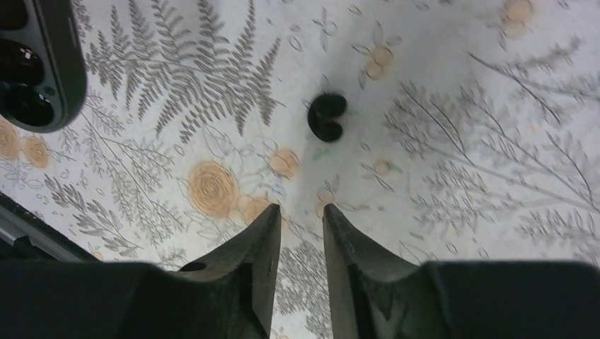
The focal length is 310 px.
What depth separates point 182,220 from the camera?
0.22 meters

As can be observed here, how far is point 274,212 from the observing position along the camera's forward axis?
0.13 meters

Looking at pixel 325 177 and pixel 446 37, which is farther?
pixel 325 177

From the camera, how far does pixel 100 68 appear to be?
21.8 centimetres

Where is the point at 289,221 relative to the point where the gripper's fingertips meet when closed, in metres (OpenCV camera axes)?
(-0.008, 0.012, 0.044)

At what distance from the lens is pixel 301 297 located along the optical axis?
202 millimetres

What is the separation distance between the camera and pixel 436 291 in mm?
32

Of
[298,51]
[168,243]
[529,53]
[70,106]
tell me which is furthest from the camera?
[168,243]

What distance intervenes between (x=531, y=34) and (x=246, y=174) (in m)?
0.16

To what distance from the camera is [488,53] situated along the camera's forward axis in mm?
142

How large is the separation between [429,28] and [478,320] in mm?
152

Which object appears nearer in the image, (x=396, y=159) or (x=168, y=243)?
(x=396, y=159)

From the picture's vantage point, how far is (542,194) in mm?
146

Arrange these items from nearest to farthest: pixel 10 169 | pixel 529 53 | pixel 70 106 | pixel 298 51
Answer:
pixel 70 106 < pixel 529 53 < pixel 298 51 < pixel 10 169

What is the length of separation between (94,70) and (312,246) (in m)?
0.20

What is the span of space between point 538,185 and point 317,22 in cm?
13.8

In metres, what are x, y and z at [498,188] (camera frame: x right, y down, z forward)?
(0.098, 0.008, 0.152)

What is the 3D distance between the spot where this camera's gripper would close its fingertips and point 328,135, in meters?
0.04

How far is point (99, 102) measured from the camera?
0.737 ft

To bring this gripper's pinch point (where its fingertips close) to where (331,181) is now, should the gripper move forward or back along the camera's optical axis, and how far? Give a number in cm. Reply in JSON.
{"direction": "forward", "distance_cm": 3.0}

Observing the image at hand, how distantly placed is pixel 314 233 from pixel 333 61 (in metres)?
0.10

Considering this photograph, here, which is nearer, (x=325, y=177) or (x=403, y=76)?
(x=403, y=76)

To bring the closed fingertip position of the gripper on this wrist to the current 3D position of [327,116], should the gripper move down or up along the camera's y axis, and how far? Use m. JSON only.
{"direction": "up", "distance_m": 0.048}

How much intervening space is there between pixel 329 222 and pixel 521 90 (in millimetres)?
111

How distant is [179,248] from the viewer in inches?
8.96

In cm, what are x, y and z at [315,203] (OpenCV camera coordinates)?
(0.8, 1.9, 18.5)

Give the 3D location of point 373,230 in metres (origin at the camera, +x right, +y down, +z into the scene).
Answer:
(0.041, 0.033, 0.177)
